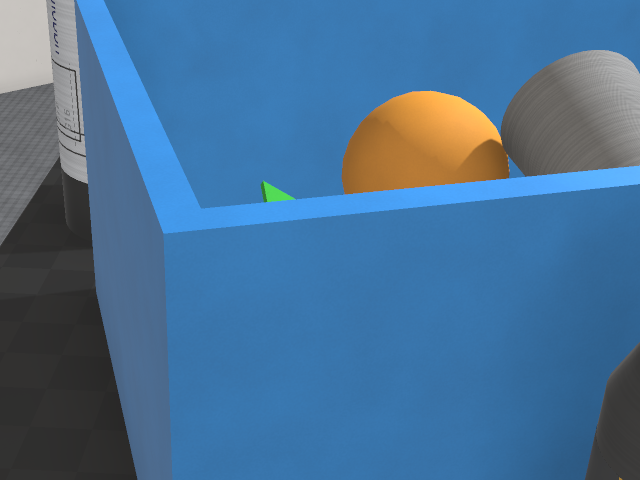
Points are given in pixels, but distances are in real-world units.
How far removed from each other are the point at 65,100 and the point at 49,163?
2.130m

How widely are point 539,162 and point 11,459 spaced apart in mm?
264

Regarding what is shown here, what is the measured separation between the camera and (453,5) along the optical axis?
0.523 metres

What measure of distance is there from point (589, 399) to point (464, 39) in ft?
0.855

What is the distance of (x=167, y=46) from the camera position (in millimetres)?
485

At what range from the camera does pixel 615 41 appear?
0.566 meters

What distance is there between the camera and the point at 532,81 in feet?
1.380

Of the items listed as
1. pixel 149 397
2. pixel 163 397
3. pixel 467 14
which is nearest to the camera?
pixel 163 397

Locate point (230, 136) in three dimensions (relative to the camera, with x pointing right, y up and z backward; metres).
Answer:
(-0.048, 0.056, -0.519)

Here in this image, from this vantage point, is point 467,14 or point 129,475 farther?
point 467,14

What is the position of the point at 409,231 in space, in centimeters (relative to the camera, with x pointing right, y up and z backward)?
(2.6, 0.2, -27.8)

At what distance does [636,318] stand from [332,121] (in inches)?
9.83

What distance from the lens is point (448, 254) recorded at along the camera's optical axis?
28.6 centimetres

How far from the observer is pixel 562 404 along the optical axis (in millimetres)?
331

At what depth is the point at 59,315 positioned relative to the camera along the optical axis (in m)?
0.527

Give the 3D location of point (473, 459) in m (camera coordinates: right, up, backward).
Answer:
(0.052, -0.075, -0.330)

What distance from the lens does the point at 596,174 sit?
302mm

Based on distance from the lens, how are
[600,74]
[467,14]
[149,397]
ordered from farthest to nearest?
[467,14], [600,74], [149,397]

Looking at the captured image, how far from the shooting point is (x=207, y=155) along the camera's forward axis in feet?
1.705

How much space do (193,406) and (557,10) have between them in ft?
1.178

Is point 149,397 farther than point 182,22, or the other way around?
point 182,22

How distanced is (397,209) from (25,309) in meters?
0.320

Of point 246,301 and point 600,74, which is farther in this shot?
point 600,74
